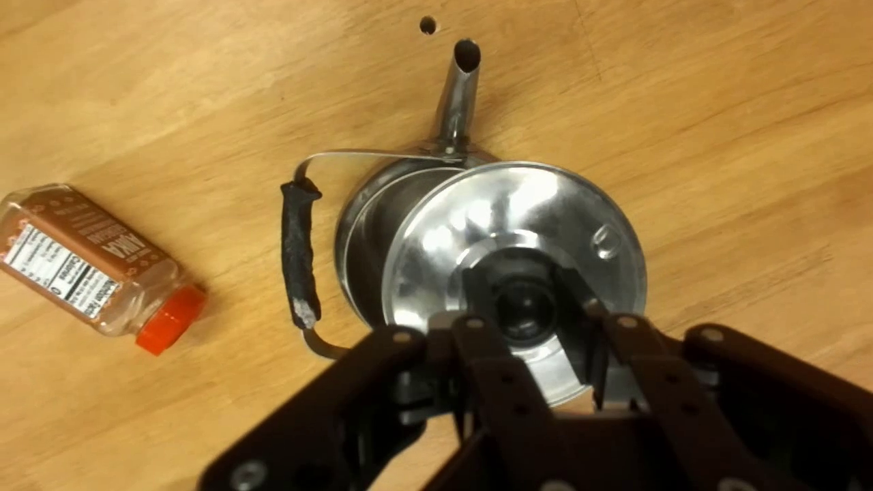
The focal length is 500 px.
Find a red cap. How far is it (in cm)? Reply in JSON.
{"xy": [171, 321], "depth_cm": 27.2}
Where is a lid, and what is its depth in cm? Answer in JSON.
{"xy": [513, 205], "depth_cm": 16.8}
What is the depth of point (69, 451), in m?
0.332
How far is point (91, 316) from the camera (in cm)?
26.1
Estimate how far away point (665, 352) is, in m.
0.113
